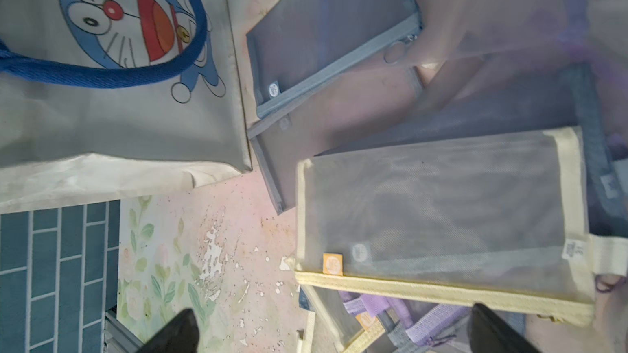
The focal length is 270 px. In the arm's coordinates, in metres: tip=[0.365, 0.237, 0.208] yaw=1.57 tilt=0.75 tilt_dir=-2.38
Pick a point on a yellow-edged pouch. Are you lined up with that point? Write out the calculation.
Yellow-edged pouch: pixel (438, 211)
Spot straight below the gripper: (425, 238)
Offset right in the image ≈ 0.010 m
Offset up in the image ≈ 0.020 m
Image right, in the arm's axes = (cos(yaw), sin(yaw)) = (cos(1.57), sin(1.57)) = (0.001, 1.000)
Image up, in the arm's axes = (-sin(yaw), cos(yaw)) = (-1.000, 0.001)
Move = offset right · image right + offset up · image up = 0.010 · (0.001, 1.000) + 0.020 · (-1.000, 0.001) = (-0.020, 0.010) m
New position = tip + move = (0.365, 0.237) + (-0.020, 0.010) = (0.345, 0.247) m
Length of the move = √((-0.020)² + 0.010²) = 0.022 m
Lined up (within 0.02 m)? 0.022 ≥ 0.02, so no
